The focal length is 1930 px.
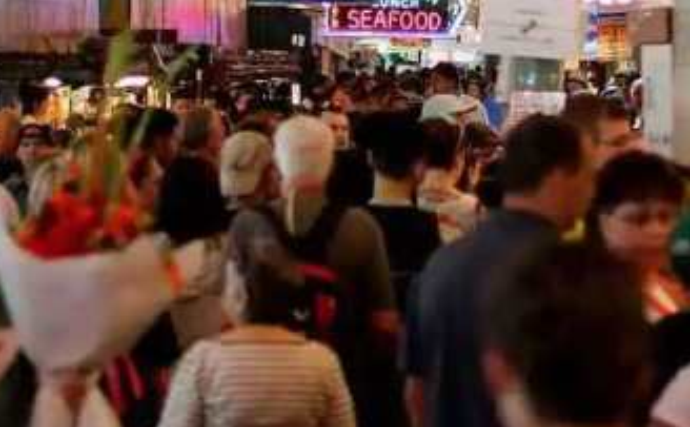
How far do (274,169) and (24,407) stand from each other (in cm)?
281

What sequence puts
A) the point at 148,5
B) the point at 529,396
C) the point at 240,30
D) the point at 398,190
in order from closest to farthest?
1. the point at 529,396
2. the point at 398,190
3. the point at 148,5
4. the point at 240,30

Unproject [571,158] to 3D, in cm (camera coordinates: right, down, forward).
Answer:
(54, -13, 462)

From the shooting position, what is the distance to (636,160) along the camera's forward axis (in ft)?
16.6

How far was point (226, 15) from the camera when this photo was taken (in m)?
22.3

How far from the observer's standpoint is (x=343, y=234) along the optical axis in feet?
19.8

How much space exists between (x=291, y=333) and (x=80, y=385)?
1.26 metres

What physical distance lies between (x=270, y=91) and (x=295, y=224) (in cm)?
1351

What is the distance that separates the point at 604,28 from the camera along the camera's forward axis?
23.3m

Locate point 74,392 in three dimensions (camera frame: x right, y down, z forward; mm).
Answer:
(-538, 356, 3836)

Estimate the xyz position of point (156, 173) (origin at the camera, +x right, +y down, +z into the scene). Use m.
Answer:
(-0.73, -0.15, 7.43)

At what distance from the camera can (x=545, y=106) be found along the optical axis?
1374 centimetres

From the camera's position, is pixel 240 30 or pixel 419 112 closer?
pixel 419 112

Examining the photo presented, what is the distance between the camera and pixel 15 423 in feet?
13.8

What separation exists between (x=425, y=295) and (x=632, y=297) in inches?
85.4

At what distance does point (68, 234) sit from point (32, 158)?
558 cm

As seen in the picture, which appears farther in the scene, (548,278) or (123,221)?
(123,221)

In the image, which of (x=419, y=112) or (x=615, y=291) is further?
(x=419, y=112)

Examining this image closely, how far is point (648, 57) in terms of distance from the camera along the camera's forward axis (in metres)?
9.50

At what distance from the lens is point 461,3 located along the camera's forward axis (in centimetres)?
3493

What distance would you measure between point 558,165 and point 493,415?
2.14 feet

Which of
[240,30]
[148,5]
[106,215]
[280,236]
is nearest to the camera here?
[106,215]

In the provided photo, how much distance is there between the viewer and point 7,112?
364 inches
